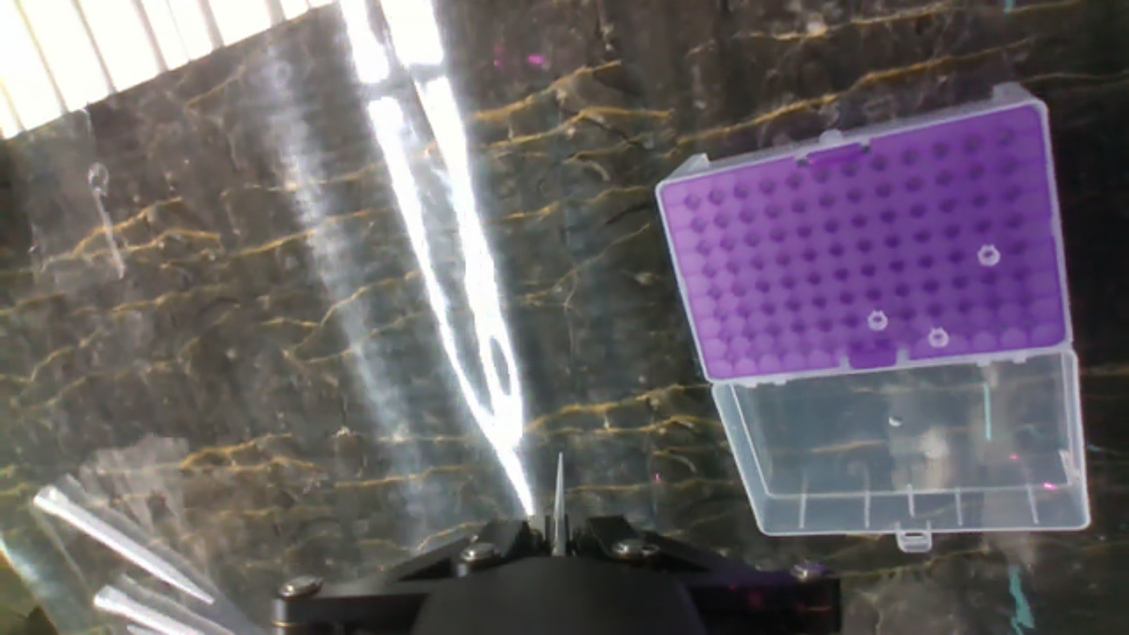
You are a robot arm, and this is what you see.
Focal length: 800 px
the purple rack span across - 3 in.
